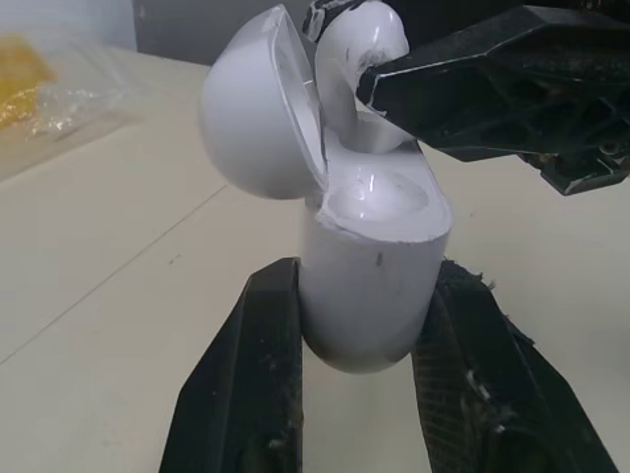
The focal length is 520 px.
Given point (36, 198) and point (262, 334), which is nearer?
point (262, 334)

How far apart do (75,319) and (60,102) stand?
10.48 inches

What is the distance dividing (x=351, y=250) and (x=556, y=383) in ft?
0.10

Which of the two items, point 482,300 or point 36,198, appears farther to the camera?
point 36,198

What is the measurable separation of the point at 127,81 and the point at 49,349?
315 mm

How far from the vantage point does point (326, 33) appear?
0.08 m

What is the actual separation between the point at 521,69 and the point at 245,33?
4.6 centimetres

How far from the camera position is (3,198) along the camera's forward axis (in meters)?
0.38

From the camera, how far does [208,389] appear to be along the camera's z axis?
0.06m

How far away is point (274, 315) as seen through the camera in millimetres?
71

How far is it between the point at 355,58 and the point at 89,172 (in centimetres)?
39.0

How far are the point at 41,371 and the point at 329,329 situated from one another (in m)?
0.22

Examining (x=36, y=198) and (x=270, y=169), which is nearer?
(x=270, y=169)

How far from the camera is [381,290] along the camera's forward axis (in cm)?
6.9

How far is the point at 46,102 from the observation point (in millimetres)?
457

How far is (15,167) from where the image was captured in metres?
0.41

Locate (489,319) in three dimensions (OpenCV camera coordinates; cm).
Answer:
(2.3, 1.1, 6.9)

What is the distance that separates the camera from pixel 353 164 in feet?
0.25

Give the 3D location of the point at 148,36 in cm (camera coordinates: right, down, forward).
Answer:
(-26.8, -32.2, 82.7)

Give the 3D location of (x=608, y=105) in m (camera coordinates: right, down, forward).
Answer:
(0.055, -0.025, 0.096)

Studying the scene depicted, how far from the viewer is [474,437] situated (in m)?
0.06

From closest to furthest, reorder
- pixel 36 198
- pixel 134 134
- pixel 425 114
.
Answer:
1. pixel 425 114
2. pixel 36 198
3. pixel 134 134

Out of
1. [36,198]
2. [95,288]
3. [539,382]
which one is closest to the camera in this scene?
[539,382]
